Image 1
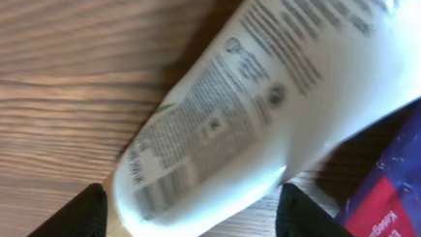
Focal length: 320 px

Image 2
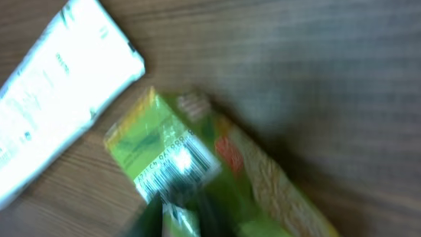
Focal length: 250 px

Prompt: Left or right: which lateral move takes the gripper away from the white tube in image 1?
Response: left

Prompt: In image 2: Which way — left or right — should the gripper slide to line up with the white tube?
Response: left

